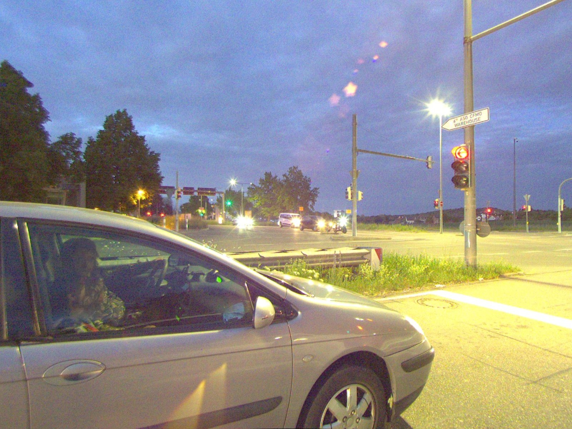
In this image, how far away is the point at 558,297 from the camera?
6636 millimetres

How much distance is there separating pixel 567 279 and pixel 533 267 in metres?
1.93

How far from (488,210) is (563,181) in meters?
11.8

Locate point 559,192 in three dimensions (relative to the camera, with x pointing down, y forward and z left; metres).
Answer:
(-2.21, 36.15, -28.60)

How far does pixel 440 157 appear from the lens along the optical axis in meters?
32.4

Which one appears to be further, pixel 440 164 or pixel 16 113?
pixel 440 164

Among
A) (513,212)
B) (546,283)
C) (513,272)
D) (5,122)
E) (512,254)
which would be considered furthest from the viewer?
(513,212)

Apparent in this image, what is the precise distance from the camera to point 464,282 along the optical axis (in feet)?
26.3

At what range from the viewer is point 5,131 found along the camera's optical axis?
2757 cm

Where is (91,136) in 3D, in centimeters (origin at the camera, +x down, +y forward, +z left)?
(-845, 4037, 2194)

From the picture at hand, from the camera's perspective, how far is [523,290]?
7.18 m

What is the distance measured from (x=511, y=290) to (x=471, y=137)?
4.26 m

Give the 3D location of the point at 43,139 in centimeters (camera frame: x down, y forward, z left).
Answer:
(-520, 2610, 1762)

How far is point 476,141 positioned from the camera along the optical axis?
9.49 metres

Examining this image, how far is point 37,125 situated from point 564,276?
33810 mm

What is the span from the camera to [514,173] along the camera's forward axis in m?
49.0

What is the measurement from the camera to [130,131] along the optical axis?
43.3m

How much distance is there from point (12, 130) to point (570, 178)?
49689 millimetres

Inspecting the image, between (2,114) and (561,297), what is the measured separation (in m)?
32.2

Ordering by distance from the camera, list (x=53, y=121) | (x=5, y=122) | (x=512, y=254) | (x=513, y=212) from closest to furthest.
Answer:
(x=512, y=254) < (x=5, y=122) < (x=53, y=121) < (x=513, y=212)

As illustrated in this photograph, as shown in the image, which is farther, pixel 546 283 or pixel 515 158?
pixel 515 158

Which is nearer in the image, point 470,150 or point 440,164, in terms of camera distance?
point 470,150

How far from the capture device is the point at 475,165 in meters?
9.72
